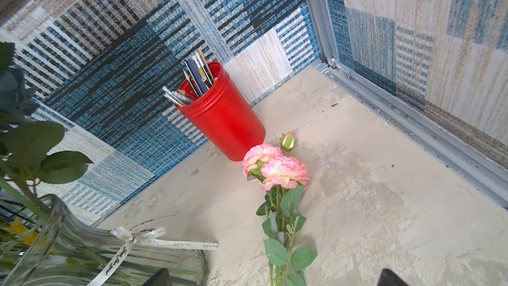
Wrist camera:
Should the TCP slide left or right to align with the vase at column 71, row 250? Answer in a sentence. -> Measured against the claw, the vase at column 71, row 250 lies left.
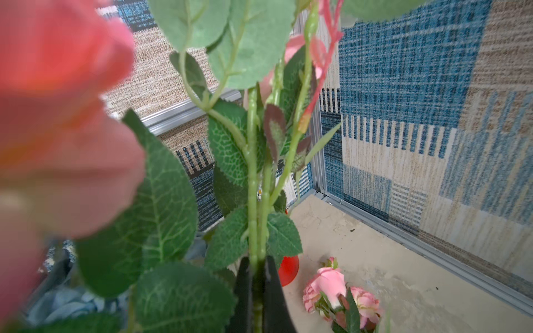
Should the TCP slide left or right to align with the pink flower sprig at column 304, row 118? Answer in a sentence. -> Measured against the claw, the pink flower sprig at column 304, row 118 lies right.
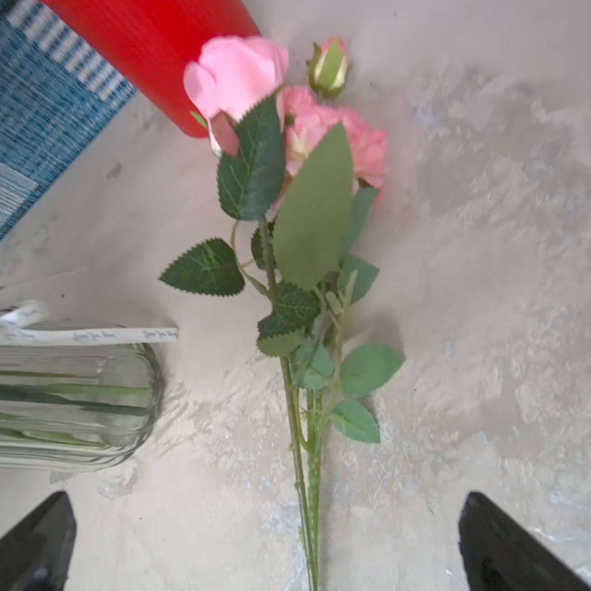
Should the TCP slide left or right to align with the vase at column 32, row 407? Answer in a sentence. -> Measured against the claw, the vase at column 32, row 407 lies left.
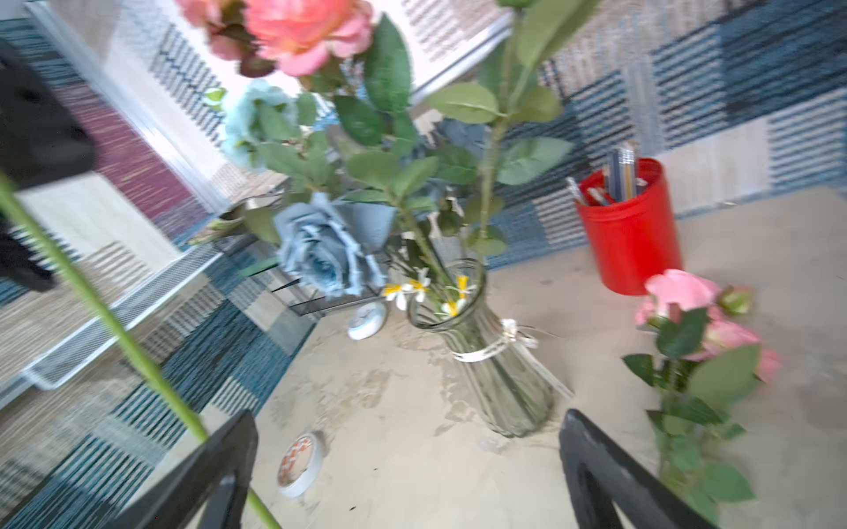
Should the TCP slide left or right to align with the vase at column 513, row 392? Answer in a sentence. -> Measured against the claw, the vase at column 513, row 392 lies right.
